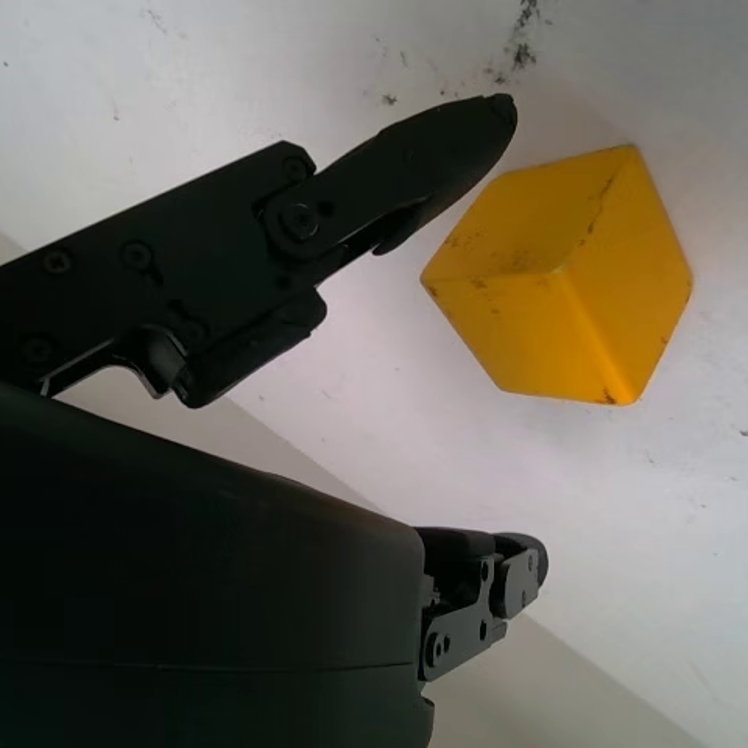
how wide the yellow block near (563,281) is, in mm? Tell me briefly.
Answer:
The yellow block near (563,281) has a width of 63 millimetres.
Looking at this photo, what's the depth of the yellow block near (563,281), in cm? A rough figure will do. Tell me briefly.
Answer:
The distance between the lens and the yellow block near (563,281) is 13 centimetres.
